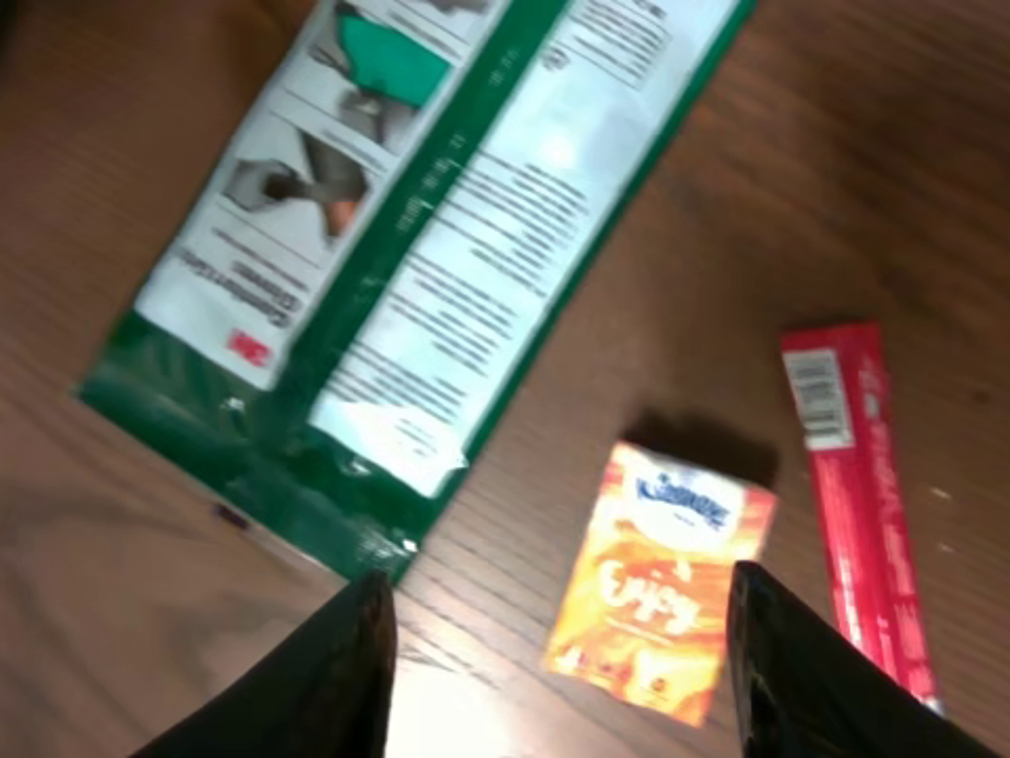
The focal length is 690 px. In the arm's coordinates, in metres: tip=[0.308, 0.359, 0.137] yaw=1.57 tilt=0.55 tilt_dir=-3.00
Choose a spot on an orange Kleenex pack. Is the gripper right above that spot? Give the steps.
Orange Kleenex pack: at (678, 525)
Going straight down, the gripper lands at: (584, 532)
Gap right in the image ≈ 0.030 m
Gap up in the image ≈ 0.003 m
Image right, in the arm's axes = (cos(yaw), sin(yaw)) = (cos(1.57), sin(1.57)) = (0.001, 1.000)
Image up, in the arm's axes = (-sin(yaw), cos(yaw)) = (-1.000, 0.001)
Move = gap right * image right + gap up * image up = 0.030 * (0.001, 1.000) + 0.003 * (-1.000, 0.001) = (-0.003, 0.030) m
Goal = tip + move = (0.308, 0.359) + (-0.003, 0.030) = (0.305, 0.389) m
Distance to move = sqrt((-0.003)^2 + 0.030^2) = 0.030 m
Lined up (within 0.02 m)? 0.030 >= 0.02, so no
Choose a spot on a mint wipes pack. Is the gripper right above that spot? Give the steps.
Mint wipes pack: at (451, 140)
Going straight down, the gripper lands at: (584, 532)
Gap right in the image ≈ -0.047 m
Gap up in the image ≈ 0.134 m
Image right, in the arm's axes = (cos(yaw), sin(yaw)) = (cos(1.57), sin(1.57)) = (0.001, 1.000)
Image up, in the arm's axes = (-sin(yaw), cos(yaw)) = (-1.000, 0.001)
Move = gap right * image right + gap up * image up = -0.047 * (0.001, 1.000) + 0.134 * (-1.000, 0.001) = (-0.134, -0.047) m
Goal = tip + move = (0.308, 0.359) + (-0.134, -0.047) = (0.174, 0.312) m
Distance to move = sqrt((-0.134)^2 + (-0.047)^2) = 0.142 m
Lined up (within 0.02 m)? 0.142 >= 0.02, so no
